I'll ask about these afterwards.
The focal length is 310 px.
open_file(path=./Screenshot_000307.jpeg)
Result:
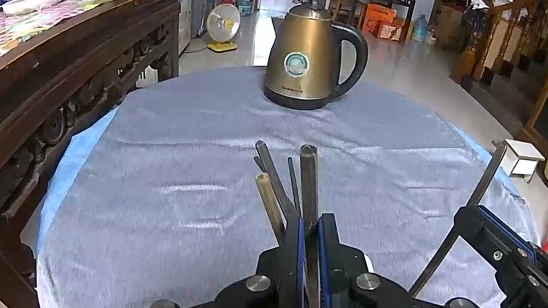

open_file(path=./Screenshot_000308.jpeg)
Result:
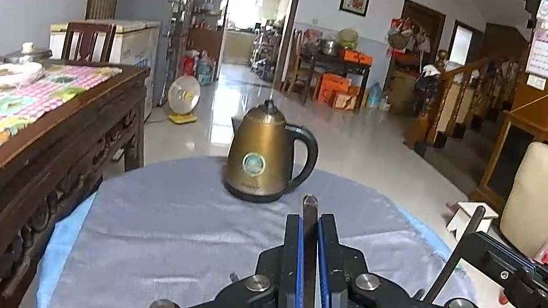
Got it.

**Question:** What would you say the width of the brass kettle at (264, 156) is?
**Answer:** Approx. 209 mm

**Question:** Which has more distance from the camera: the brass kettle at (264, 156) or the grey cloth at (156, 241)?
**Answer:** The brass kettle

